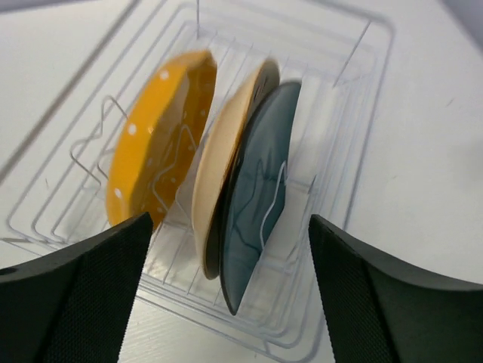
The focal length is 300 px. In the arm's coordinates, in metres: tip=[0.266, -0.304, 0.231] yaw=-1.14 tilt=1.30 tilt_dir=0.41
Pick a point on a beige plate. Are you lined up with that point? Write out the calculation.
Beige plate: pixel (226, 155)
Spot straight below the gripper: (224, 246)
Offset right in the picture ≈ -0.002 m
Offset up in the picture ≈ 0.048 m
Picture right, in the arm's axes = (cos(yaw), sin(yaw)) = (cos(-1.14), sin(-1.14)) = (0.418, -0.909)
Picture up, in the arm's axes = (-sin(yaw), cos(yaw)) = (0.909, 0.418)
Move = offset right × picture right + offset up × picture up = -0.002 × (0.418, -0.909) + 0.048 × (0.909, 0.418) = (0.043, 0.022) m
Goal = tip + move = (0.266, -0.304) + (0.043, 0.022) = (0.309, -0.282) m
Distance to move = √(0.043² + 0.022²) = 0.048 m
Lined up (within 0.02 m)? 0.048 ≥ 0.02, so no
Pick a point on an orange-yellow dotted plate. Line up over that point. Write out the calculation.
Orange-yellow dotted plate: pixel (155, 144)
Spot straight below the gripper: (224, 246)
Offset right in the picture ≈ -0.055 m
Offset up in the picture ≈ 0.070 m
Picture right, in the arm's axes = (cos(yaw), sin(yaw)) = (cos(-1.14), sin(-1.14)) = (0.418, -0.909)
Picture up, in the arm's axes = (-sin(yaw), cos(yaw)) = (0.909, 0.418)
Move = offset right × picture right + offset up × picture up = -0.055 × (0.418, -0.909) + 0.070 × (0.909, 0.418) = (0.041, 0.079) m
Goal = tip + move = (0.266, -0.304) + (0.041, 0.079) = (0.307, -0.225) m
Distance to move = √(0.041² + 0.079²) = 0.089 m
Lined up before the move (within 0.02 m)? 0.089 ≥ 0.02, so no
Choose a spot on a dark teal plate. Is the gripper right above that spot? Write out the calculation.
Dark teal plate: pixel (260, 193)
Spot straight below the gripper: (224, 246)
Offset right in the picture ≈ 0.031 m
Offset up in the picture ≈ 0.053 m
Picture right, in the arm's axes = (cos(yaw), sin(yaw)) = (cos(-1.14), sin(-1.14)) = (0.418, -0.909)
Picture up, in the arm's axes = (-sin(yaw), cos(yaw)) = (0.909, 0.418)
Move = offset right × picture right + offset up × picture up = 0.031 × (0.418, -0.909) + 0.053 × (0.909, 0.418) = (0.061, -0.006) m
Goal = tip + move = (0.266, -0.304) + (0.061, -0.006) = (0.327, -0.310) m
Distance to move = √(0.061² + (-0.006)²) = 0.061 m
Lined up (within 0.02 m)? 0.061 ≥ 0.02, so no
